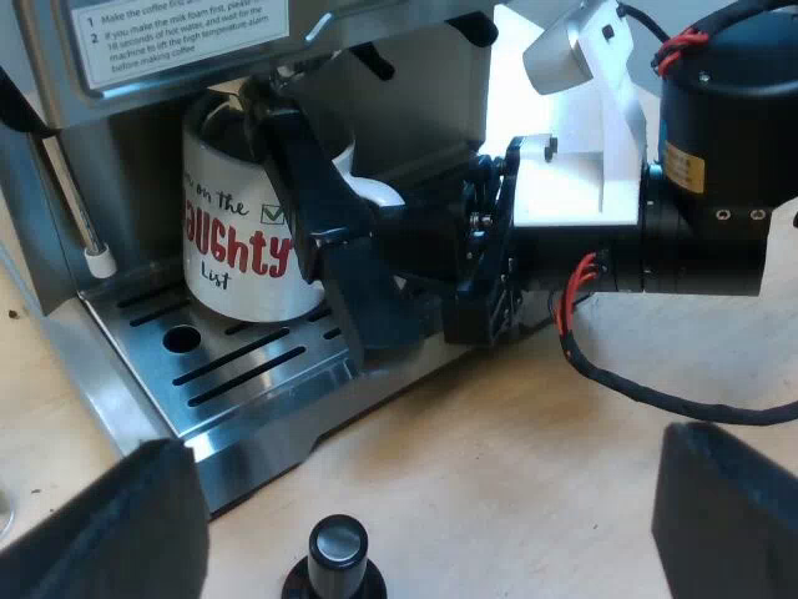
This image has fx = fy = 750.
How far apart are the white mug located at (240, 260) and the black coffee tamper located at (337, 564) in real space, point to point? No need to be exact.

approx 0.15 meters

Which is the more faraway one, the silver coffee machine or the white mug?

The white mug is further away.

